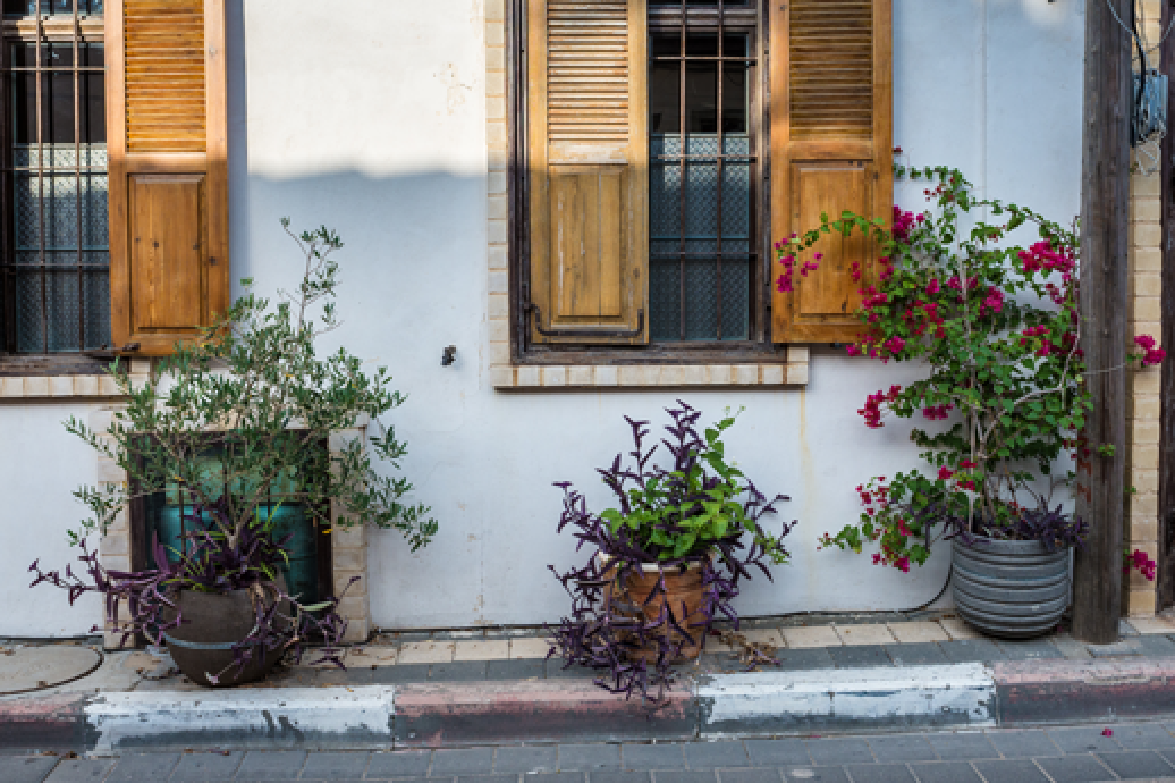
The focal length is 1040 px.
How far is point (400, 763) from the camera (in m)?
3.67
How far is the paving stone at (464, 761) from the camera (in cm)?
370.3
